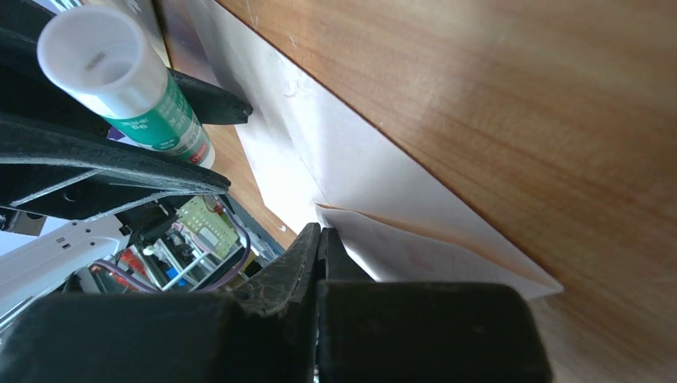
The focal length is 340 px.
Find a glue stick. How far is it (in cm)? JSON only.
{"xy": [100, 61], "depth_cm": 7.0}
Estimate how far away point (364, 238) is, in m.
0.12
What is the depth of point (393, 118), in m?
0.06
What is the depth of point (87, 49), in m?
0.07
